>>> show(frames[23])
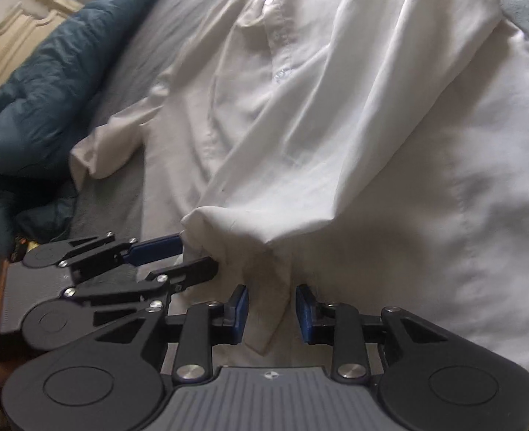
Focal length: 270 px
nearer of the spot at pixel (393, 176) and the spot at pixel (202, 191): spot at pixel (393, 176)
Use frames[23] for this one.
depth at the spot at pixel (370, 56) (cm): 13.6
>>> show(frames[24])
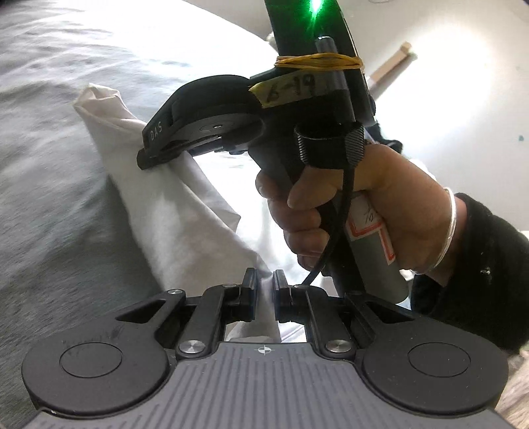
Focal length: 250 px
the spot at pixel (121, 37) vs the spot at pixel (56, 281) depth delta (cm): 25.2
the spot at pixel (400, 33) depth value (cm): 145.3
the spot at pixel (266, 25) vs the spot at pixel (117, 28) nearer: spot at pixel (117, 28)
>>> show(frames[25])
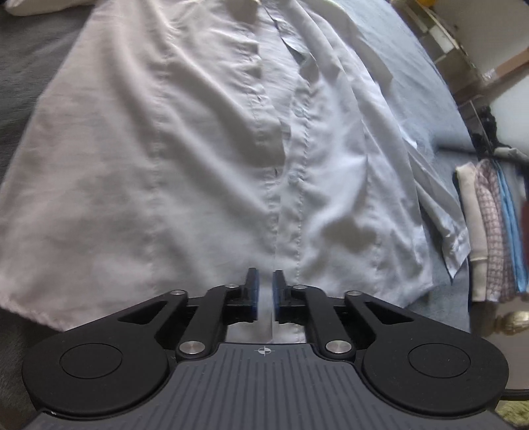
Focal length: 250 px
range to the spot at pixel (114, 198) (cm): 14.4
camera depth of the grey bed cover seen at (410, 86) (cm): 42.7
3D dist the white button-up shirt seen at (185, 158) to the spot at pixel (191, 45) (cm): 14.4
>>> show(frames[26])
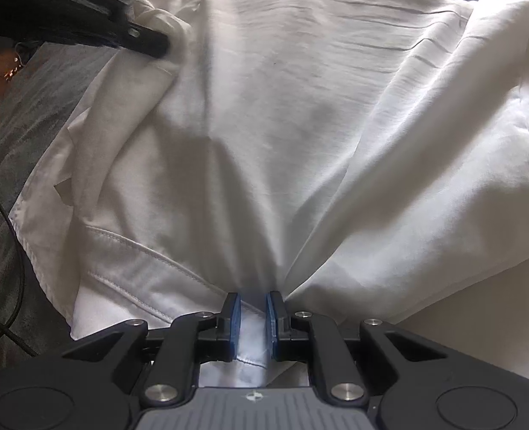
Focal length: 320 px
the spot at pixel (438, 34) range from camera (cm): 18.3
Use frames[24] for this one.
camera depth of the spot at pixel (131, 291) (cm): 18.9
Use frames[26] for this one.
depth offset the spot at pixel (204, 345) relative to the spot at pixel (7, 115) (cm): -30.4
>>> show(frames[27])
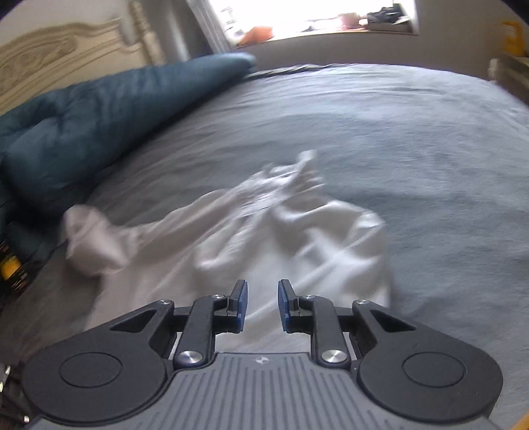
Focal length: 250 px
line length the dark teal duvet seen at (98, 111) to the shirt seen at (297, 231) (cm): 73.7
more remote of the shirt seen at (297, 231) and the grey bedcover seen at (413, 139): grey bedcover
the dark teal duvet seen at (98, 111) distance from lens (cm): 58.4
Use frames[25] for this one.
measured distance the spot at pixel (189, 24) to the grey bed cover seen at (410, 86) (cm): 47.2
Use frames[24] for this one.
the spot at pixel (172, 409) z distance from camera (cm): 3.8
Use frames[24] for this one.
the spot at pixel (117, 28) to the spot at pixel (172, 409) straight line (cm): 73.2
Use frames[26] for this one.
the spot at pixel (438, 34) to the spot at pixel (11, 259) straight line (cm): 43.5
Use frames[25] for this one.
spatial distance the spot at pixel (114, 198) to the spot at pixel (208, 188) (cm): 6.8
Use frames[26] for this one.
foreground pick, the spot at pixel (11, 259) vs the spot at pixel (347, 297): spot at pixel (347, 297)
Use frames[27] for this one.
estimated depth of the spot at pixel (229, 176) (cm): 44.0
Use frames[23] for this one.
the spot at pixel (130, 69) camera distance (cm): 53.9
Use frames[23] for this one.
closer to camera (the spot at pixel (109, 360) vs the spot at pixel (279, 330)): spot at pixel (109, 360)
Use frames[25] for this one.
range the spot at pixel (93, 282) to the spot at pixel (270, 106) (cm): 20.8
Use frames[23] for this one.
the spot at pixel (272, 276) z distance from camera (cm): 16.4
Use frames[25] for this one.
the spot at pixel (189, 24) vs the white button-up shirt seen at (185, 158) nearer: white button-up shirt seen at (185, 158)
